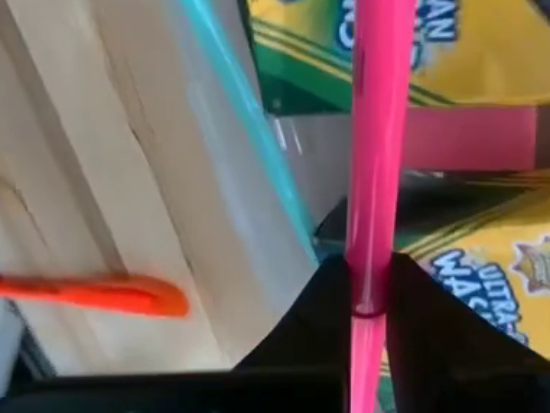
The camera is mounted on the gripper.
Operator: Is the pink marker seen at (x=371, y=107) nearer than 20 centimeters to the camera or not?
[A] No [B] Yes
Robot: B
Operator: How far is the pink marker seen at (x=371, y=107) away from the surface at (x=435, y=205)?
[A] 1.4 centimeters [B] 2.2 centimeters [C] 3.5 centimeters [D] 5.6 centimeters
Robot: D
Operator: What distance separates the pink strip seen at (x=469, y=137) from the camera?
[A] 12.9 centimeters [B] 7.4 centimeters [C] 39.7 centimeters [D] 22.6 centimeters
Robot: A
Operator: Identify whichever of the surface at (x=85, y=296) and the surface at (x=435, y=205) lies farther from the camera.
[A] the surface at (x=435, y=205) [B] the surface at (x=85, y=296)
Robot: B
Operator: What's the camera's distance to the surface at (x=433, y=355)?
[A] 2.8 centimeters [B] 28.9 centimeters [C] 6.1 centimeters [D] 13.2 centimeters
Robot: C
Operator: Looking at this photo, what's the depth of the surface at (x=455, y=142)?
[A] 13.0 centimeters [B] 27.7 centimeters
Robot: A
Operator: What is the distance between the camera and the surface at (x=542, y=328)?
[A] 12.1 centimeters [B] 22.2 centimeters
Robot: A
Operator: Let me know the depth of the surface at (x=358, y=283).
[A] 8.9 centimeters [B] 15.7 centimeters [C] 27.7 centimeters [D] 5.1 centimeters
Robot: A
